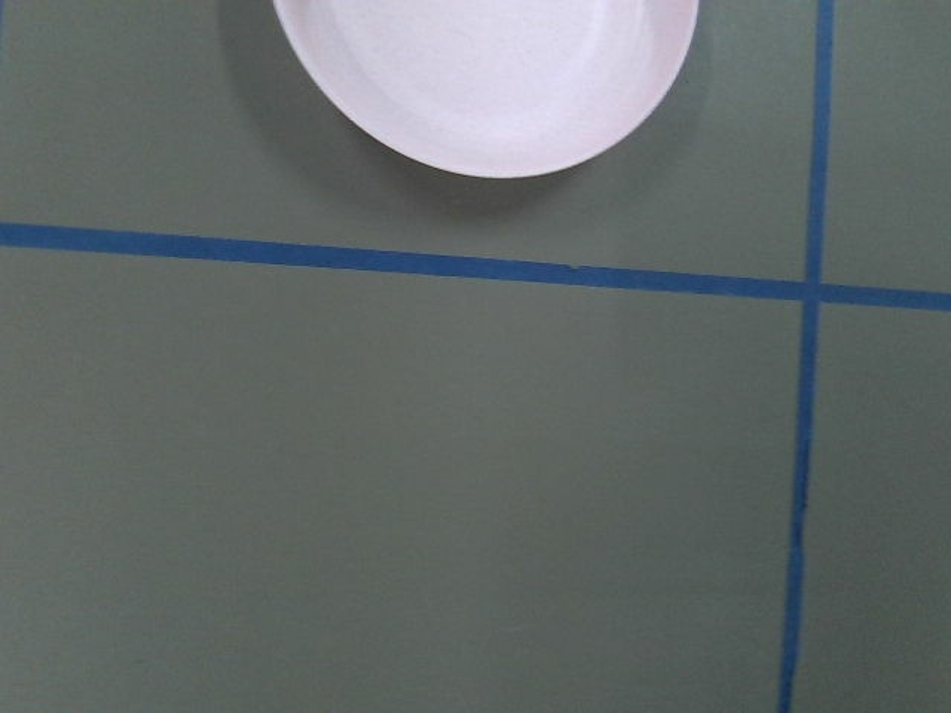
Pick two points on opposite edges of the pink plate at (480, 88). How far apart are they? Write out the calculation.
Actual size: about 15.5 cm
Edges: (323, 89), (667, 89)
Size in the image = 667 - 323 = 344 px
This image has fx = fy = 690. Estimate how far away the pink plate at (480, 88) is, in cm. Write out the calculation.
Distance = focal length * actual size / size in the image = 690 * 15.5 / 344 = 31.1 cm
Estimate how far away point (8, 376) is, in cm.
29.2
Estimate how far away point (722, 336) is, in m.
0.358
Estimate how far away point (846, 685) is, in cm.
37.3
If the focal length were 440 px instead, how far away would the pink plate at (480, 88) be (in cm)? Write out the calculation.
Distance = focal length * actual size / size in the image = 440 * 15.5 / 344 = 19.8 cm
